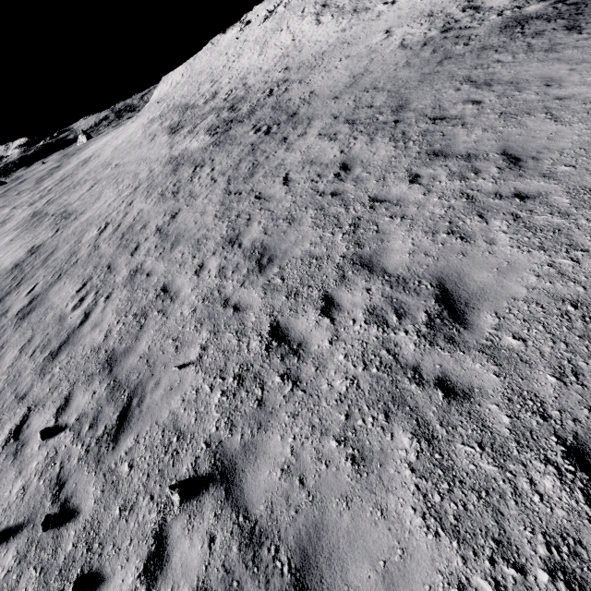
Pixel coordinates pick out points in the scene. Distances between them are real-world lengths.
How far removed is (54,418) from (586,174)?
36.2 ft

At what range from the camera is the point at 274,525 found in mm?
3338

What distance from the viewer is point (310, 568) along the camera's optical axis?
2982mm

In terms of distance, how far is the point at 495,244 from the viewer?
4902 millimetres

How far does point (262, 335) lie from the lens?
5.39 m

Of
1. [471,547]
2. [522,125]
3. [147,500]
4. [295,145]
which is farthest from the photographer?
[295,145]

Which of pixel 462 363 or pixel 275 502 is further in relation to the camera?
pixel 462 363

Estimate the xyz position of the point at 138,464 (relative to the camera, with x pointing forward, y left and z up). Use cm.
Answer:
(451, 239, -258)

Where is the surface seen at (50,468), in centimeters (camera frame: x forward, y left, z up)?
(510, 423, -299)

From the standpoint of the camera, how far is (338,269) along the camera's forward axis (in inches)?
231

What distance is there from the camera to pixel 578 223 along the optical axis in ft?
15.1

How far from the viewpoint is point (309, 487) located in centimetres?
348

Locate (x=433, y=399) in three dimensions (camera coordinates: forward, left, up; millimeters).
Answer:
(3645, -1703, -1281)

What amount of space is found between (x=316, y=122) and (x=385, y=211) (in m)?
8.26

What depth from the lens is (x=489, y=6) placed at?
15.1 meters

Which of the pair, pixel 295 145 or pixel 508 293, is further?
pixel 295 145

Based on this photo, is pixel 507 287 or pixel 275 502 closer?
pixel 275 502

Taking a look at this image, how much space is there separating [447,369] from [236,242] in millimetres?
6048

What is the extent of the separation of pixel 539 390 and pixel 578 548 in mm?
1398

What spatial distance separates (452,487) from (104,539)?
4435mm

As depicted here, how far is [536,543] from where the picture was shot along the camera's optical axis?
2570 mm

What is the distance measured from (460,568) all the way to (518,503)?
31.4 inches

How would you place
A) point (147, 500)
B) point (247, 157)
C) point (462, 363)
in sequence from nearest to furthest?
point (462, 363)
point (147, 500)
point (247, 157)
